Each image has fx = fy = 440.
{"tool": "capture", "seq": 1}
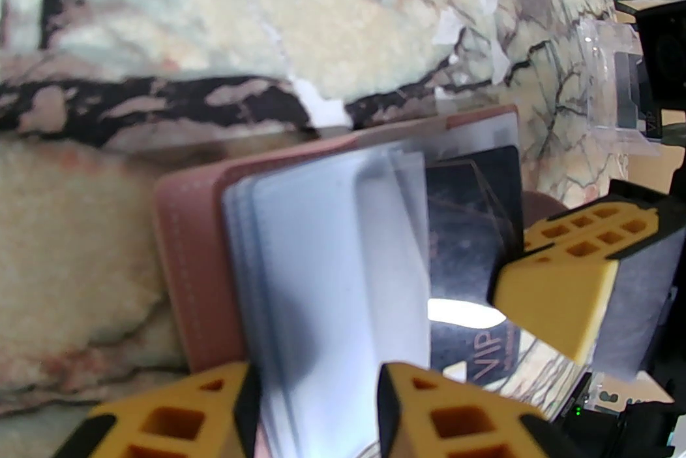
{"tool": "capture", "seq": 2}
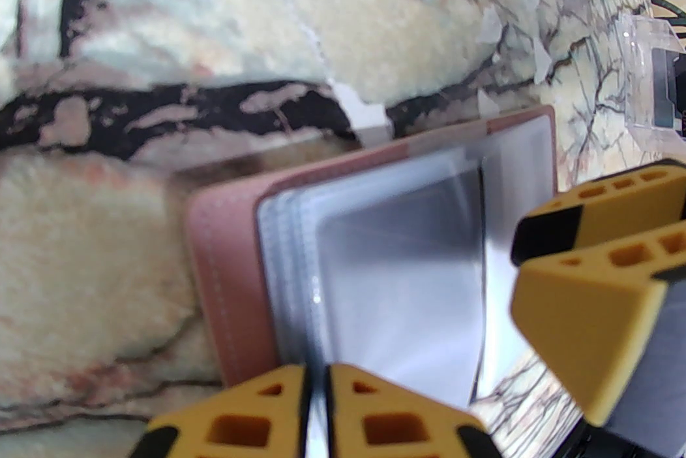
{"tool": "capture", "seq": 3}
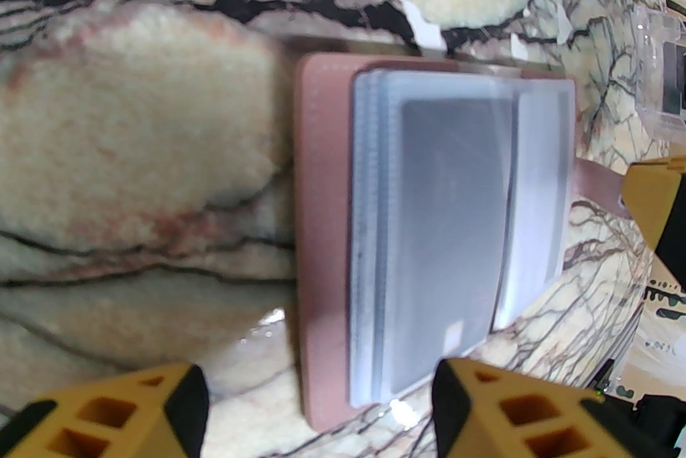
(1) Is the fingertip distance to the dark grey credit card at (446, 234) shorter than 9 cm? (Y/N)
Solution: Y.
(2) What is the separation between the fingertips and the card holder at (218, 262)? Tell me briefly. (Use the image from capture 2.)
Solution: The card holder at (218, 262) is 3.1 cm away.
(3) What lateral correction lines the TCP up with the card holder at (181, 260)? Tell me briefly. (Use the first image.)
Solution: Close to 2.3 cm left.
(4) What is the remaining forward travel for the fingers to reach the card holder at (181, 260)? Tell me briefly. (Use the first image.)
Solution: 0.8 cm ahead.
